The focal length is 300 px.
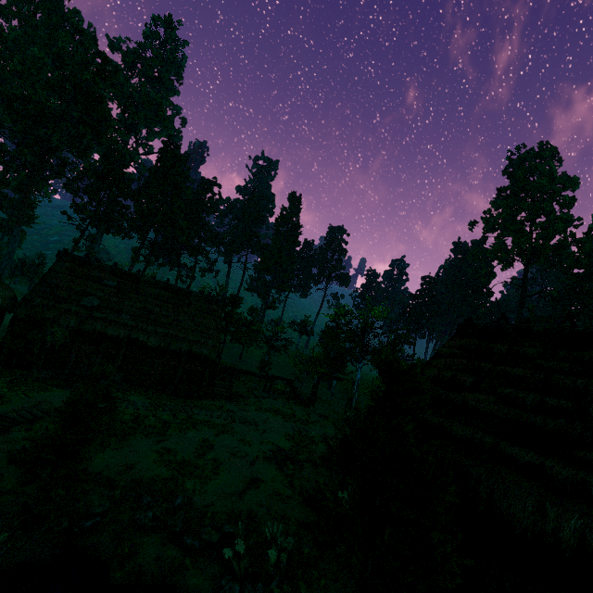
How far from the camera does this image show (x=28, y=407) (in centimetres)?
1360

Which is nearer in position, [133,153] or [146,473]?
[146,473]

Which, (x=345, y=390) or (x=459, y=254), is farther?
(x=459, y=254)

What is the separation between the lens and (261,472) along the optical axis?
12.5 meters

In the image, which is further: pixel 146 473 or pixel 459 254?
pixel 459 254

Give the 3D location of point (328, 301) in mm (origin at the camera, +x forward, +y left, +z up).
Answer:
(71188, -7675, -1224)

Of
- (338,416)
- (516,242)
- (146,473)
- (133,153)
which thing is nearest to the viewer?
(146,473)

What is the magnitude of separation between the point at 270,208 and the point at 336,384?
128 feet

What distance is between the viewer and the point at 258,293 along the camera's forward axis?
202 ft

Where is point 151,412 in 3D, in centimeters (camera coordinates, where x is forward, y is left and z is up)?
(1600, 782, -628)

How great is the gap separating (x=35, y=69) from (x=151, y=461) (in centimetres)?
6288

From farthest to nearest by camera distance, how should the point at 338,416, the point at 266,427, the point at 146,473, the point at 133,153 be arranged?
the point at 133,153, the point at 338,416, the point at 266,427, the point at 146,473

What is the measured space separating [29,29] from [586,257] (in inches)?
3968

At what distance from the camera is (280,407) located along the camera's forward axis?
81.3 ft

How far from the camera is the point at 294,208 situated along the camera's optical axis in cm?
6488

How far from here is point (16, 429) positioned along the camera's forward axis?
38.4 ft

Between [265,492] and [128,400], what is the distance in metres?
10.3

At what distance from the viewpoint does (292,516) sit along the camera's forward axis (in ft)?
23.8

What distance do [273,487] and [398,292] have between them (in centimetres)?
7154

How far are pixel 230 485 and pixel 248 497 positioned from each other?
37.5 inches

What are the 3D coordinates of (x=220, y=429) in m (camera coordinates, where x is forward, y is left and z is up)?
(16.08, 4.09, -7.21)

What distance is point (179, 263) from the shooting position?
52406 mm

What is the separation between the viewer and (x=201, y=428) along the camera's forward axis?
615 inches
